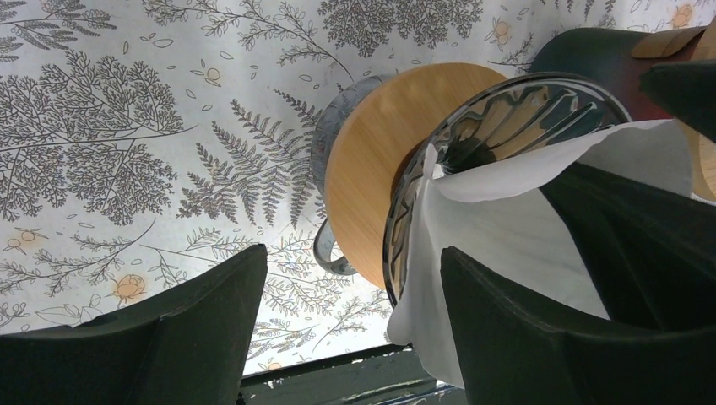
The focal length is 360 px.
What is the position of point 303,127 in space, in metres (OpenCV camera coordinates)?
(-0.040, -0.055, 0.256)

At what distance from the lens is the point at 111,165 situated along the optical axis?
230mm

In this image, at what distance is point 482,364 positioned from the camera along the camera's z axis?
10.0cm

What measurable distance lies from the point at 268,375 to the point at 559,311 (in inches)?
11.48

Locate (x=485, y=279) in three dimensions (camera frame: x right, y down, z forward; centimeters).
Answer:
(3.6, 2.1, 10.4)

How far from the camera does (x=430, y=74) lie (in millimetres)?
160

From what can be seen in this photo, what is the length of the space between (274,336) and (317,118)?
18.2 cm

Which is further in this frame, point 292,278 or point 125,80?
point 292,278

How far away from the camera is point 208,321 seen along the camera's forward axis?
0.300 feet

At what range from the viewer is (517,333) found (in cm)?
7.9

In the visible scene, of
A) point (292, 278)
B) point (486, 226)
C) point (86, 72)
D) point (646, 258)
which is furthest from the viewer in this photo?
point (292, 278)

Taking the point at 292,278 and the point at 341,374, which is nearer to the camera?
the point at 292,278

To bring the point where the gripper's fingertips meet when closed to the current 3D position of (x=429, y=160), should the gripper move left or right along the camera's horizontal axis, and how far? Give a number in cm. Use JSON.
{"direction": "right", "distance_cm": 2.4}

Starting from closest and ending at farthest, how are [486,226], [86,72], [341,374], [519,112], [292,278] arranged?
[519,112]
[486,226]
[86,72]
[292,278]
[341,374]

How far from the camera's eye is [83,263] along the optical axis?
9.61 inches

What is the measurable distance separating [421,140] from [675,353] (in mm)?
133

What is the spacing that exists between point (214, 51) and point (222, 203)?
0.330ft

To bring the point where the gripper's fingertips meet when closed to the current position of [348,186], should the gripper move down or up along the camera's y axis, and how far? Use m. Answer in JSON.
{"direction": "up", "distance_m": 0.028}

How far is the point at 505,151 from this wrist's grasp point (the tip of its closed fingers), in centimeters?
7.9

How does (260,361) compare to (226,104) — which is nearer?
(226,104)

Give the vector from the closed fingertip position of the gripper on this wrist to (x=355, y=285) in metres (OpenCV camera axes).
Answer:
(-0.001, 0.049, 0.160)

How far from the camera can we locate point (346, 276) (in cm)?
30.3

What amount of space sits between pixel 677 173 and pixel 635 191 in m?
0.026

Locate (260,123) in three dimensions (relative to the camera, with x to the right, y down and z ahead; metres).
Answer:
(-0.068, -0.057, 0.247)

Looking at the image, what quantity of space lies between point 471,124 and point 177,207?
20.6cm

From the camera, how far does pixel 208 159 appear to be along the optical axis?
0.245 metres

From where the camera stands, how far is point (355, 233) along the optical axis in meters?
0.174
